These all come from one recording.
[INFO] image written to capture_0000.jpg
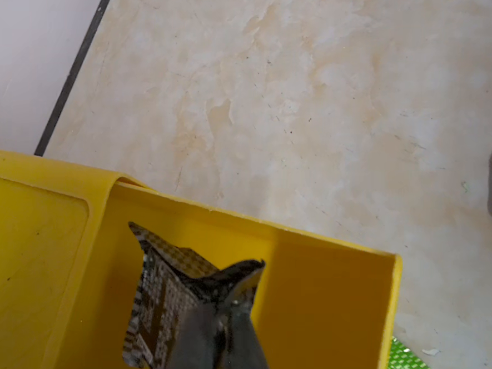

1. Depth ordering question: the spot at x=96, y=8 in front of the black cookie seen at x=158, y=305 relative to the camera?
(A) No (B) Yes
(A) No
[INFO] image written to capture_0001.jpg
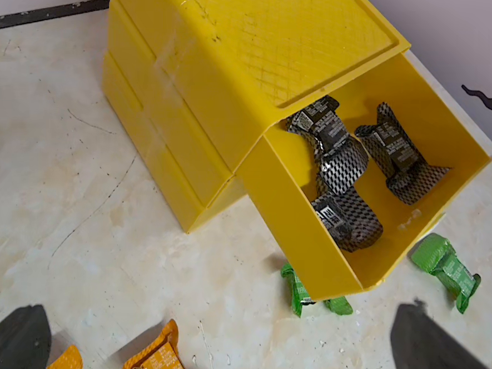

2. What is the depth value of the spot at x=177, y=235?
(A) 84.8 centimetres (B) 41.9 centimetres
(B) 41.9 centimetres
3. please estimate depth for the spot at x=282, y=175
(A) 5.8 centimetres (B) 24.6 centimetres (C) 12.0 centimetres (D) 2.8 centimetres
(B) 24.6 centimetres
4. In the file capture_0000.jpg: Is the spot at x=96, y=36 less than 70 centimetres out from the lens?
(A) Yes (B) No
(A) Yes
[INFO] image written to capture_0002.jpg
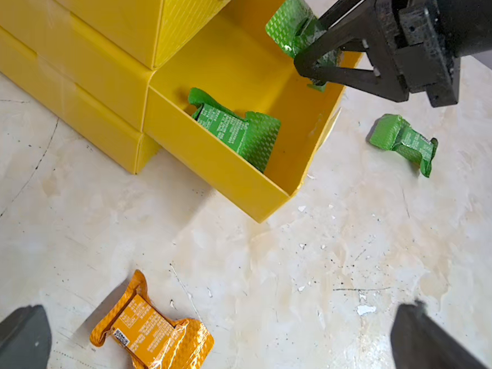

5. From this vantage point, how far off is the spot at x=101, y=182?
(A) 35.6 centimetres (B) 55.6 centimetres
(A) 35.6 centimetres
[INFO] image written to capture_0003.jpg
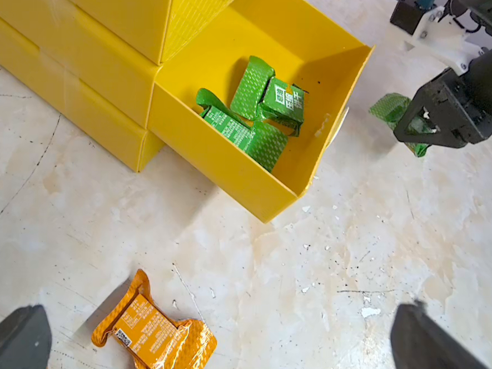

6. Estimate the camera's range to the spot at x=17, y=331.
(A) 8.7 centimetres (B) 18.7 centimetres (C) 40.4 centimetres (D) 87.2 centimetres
(A) 8.7 centimetres
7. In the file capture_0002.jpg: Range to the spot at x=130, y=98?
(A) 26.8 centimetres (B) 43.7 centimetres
(A) 26.8 centimetres
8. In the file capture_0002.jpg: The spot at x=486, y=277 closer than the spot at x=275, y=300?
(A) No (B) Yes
(A) No
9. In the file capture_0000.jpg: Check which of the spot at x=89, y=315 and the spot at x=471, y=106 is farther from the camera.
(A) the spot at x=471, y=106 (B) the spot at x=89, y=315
(A) the spot at x=471, y=106
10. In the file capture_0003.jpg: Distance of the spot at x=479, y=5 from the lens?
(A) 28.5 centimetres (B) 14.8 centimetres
(A) 28.5 centimetres
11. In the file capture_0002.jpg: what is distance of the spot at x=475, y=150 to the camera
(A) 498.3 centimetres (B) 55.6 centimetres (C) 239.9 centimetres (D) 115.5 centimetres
(B) 55.6 centimetres
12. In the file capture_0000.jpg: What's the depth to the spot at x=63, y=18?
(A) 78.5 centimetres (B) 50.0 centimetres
(B) 50.0 centimetres
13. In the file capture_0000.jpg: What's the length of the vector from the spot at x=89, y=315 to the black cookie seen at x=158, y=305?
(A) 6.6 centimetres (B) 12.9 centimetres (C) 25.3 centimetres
(A) 6.6 centimetres
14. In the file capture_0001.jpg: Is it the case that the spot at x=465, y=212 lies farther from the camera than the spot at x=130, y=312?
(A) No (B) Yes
(B) Yes
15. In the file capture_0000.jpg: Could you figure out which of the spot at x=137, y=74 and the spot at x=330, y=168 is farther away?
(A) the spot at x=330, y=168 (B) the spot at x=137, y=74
(B) the spot at x=137, y=74
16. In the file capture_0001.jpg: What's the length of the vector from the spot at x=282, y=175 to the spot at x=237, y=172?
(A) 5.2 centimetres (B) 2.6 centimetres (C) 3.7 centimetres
(A) 5.2 centimetres
